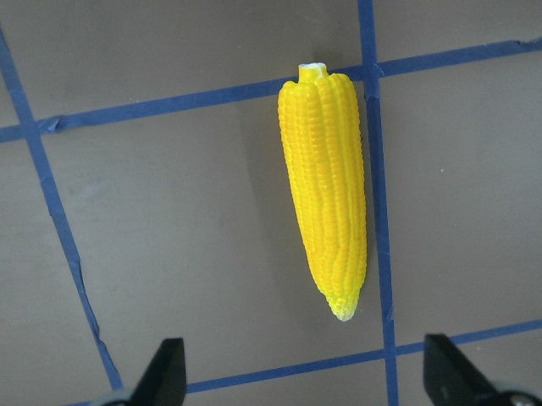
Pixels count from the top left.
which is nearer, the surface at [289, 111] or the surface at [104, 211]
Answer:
The surface at [289, 111], by the look of it.
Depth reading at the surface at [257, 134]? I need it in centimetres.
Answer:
Somewhere near 27.8 centimeters.
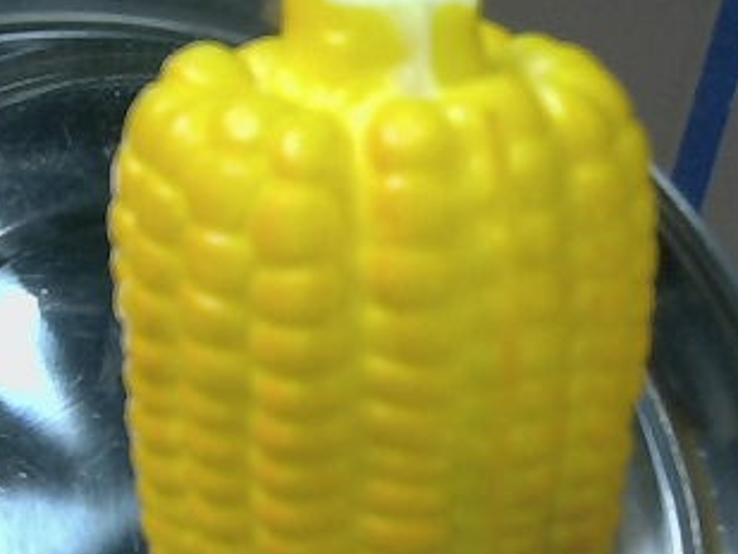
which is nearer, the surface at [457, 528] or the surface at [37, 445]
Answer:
The surface at [457, 528], by the look of it.
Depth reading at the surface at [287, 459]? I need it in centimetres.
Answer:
Somewhere near 10.1 centimeters.
